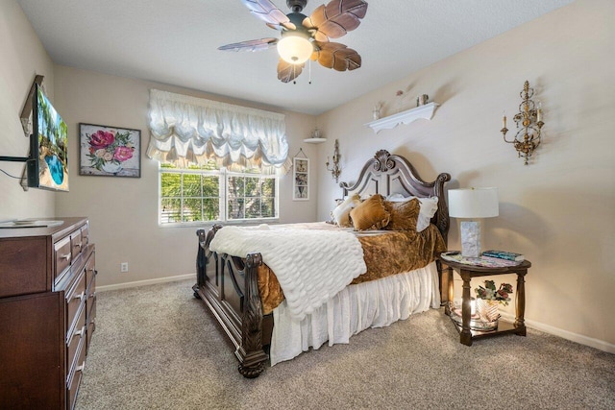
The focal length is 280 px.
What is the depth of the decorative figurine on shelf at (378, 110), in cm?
383.8
